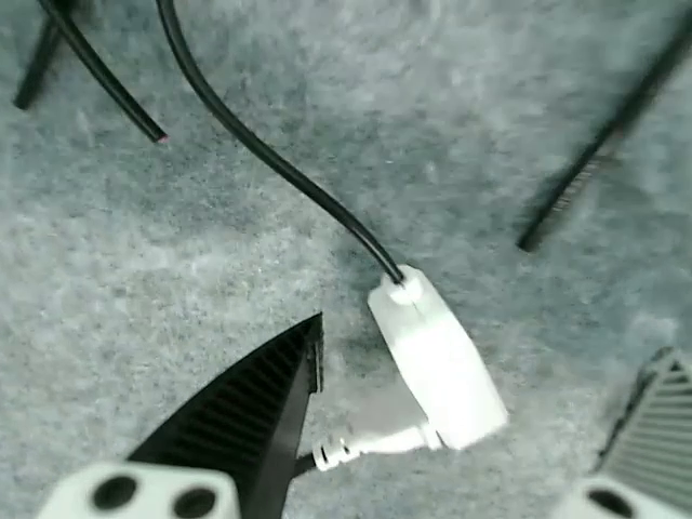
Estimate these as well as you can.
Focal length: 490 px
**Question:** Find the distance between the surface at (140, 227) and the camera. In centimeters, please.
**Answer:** 14.4

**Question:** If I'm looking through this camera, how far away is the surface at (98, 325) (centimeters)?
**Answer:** 16.4

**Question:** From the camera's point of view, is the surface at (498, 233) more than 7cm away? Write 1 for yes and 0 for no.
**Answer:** 1

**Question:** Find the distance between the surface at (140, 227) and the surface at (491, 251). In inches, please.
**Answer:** 4.1

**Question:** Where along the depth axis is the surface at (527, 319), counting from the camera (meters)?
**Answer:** 0.154

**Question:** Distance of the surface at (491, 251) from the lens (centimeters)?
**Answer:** 14.2

